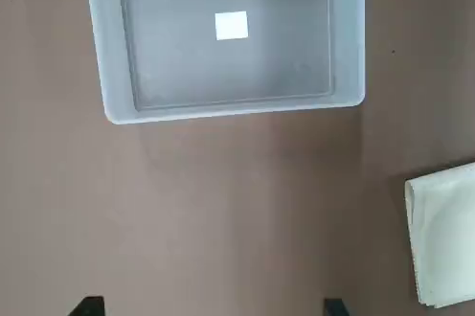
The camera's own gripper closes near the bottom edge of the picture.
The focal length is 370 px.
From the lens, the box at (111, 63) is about 49 centimetres away.
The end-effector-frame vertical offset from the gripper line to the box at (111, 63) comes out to 16 centimetres up.
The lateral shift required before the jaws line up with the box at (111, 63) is 16 centimetres left.
